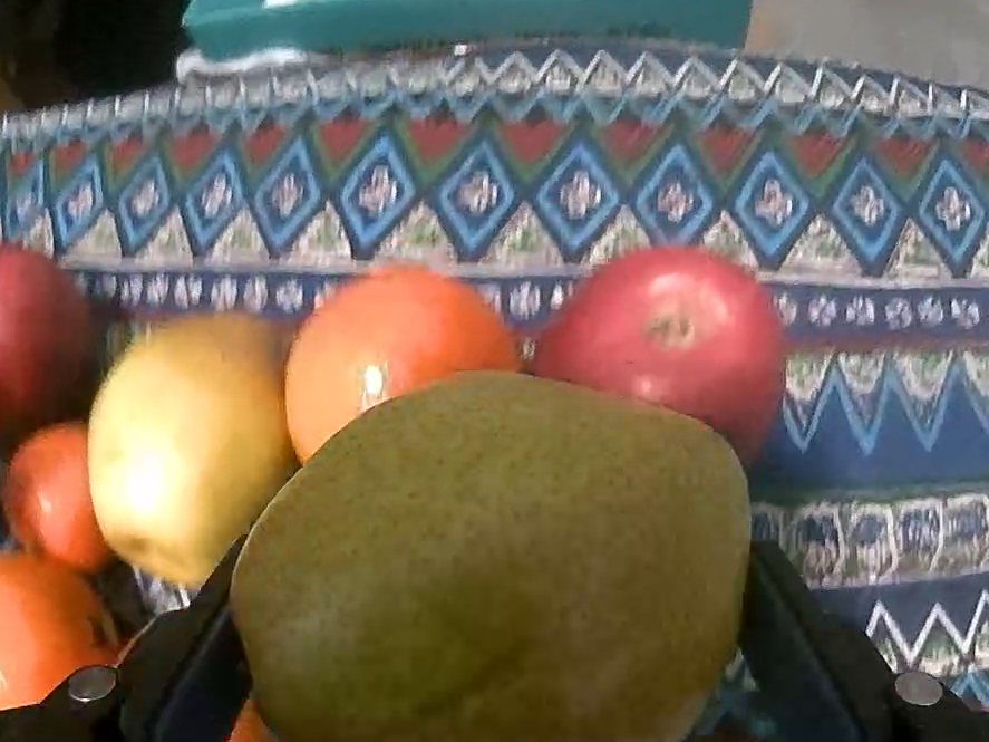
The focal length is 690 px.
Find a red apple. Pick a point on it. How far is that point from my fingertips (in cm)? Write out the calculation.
Where the fingertips would meet: at (512, 558), depth: about 12.9 cm
Red apple: at (680, 328), depth: about 15.7 cm
Forward = object depth - fingertip depth = 15.7 - 12.9 = 2.8 cm
Right of the fingertips: about 4.0 cm
Down from the fingertips: about -4.6 cm
Total distance = sqrt(forward^2 + right^2 + down^2) = sqrt(2.8^2 + 4.0^2 + (-4.6)^2) = 6.7 cm
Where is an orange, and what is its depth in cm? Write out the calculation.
Position in the image: (401, 328)
Edge pixels: (286, 389), (484, 304)
Size in the image = sqrt((484 - 286)^2 + (389 - 304)^2) = 215 px
True size: about 5.4 cm
Depth = focal length * true size / size in the image = 690 * 5.4 / 215 = 17.3 cm
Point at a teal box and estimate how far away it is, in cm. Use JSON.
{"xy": [699, 1], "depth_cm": 34.2}
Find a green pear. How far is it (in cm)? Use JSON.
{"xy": [488, 600], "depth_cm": 8.1}
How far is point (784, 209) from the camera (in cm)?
22.8
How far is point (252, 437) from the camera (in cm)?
16.5
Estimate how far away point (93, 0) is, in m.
0.496
